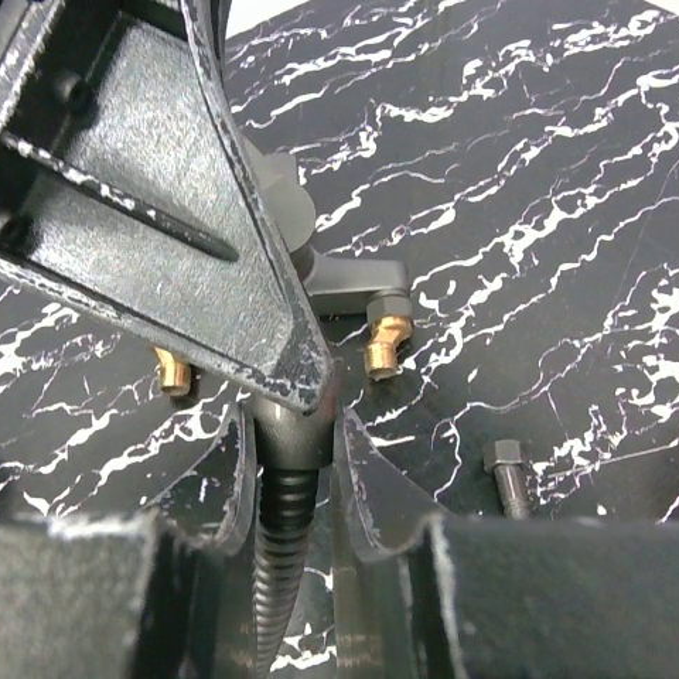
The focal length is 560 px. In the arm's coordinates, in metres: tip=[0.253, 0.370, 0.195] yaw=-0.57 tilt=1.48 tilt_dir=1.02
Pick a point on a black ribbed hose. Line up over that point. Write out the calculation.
Black ribbed hose: pixel (289, 491)
Spot straight below the gripper: (301, 417)
Gap right in the picture ≈ -0.001 m
Gap up in the picture ≈ -0.024 m
Picture right, in the arm's axes = (cos(yaw), sin(yaw)) = (cos(-0.57), sin(-0.57)) = (0.842, -0.540)
Picture up, in the arm's axes = (-sin(yaw), cos(yaw)) = (0.540, 0.842)
Move = gap right × picture right + gap up × picture up = -0.001 × (0.842, -0.540) + (-0.024) × (0.540, 0.842) = (-0.014, -0.020) m
Target = tip + move = (0.253, 0.370) + (-0.014, -0.020) = (0.239, 0.350) m
Distance to move = √((-0.014)² + (-0.020)²) = 0.024 m
Lined up before the move (within 0.02 m)? 0.024 ≥ 0.02, so no
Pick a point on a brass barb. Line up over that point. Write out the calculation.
Brass barb: pixel (392, 331)
Spot straight below the gripper: (301, 417)
Gap right in the picture ≈ 0.035 m
Gap up in the picture ≈ 0.133 m
Picture right, in the arm's axes = (cos(yaw), sin(yaw)) = (cos(-0.57), sin(-0.57)) = (0.842, -0.540)
Picture up, in the arm's axes = (-sin(yaw), cos(yaw)) = (0.540, 0.842)
Move = gap right × picture right + gap up × picture up = 0.035 × (0.842, -0.540) + 0.133 × (0.540, 0.842) = (0.101, 0.093) m
Target = tip + move = (0.253, 0.370) + (0.101, 0.093) = (0.354, 0.463) m
Distance to move = √(0.101² + 0.093²) = 0.137 m
Lined up before the move (within 0.02 m)? 0.137 ≥ 0.02, so no
